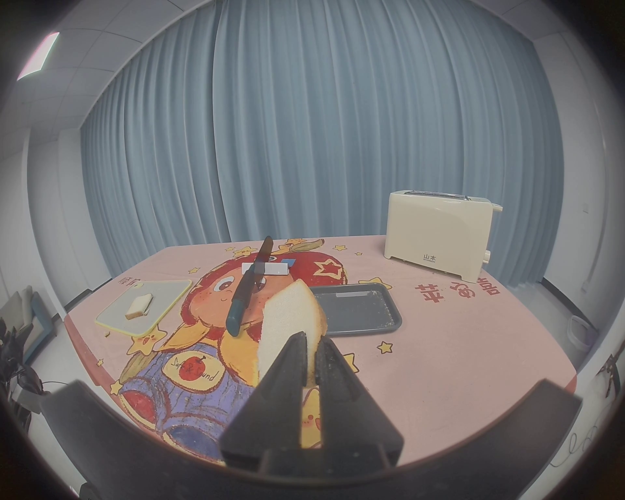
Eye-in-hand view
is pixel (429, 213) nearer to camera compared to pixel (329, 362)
No.
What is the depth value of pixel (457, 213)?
Roughly 25.4 cm.
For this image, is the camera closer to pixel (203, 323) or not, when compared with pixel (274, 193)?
Yes.
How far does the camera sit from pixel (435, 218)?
Roughly 28.9 cm.
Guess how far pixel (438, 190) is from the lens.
Roughly 89.7 cm.
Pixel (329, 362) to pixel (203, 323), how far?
Roughly 27.4 cm.
